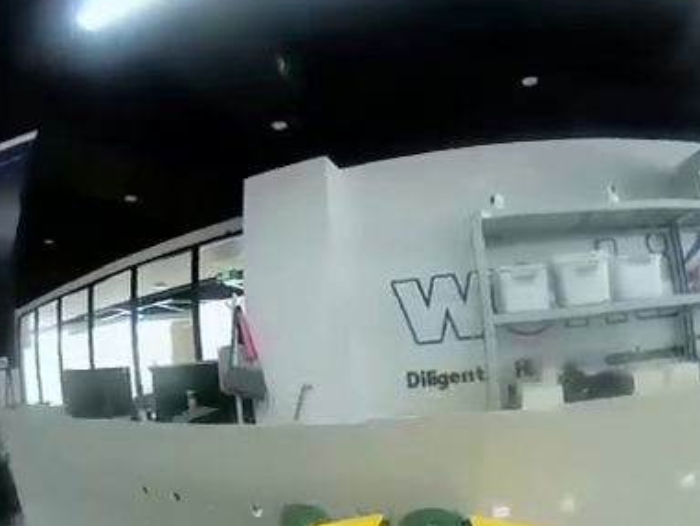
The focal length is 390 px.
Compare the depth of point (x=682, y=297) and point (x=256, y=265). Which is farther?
point (x=256, y=265)

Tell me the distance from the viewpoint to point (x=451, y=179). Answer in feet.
8.8

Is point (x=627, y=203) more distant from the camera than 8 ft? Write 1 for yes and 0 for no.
0

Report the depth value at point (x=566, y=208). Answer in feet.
6.1

